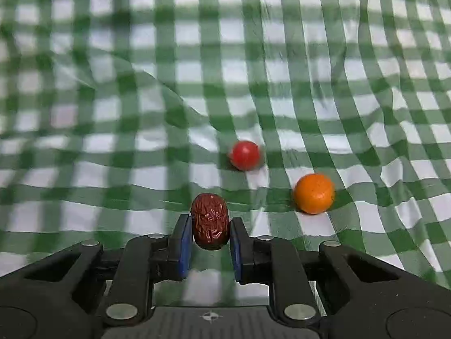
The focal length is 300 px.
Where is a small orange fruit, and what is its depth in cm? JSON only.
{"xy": [314, 195], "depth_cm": 25.6}
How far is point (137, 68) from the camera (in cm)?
37.2
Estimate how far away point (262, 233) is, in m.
0.241
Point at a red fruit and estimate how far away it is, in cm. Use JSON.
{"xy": [244, 154], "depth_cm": 29.7}
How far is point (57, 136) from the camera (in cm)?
34.0
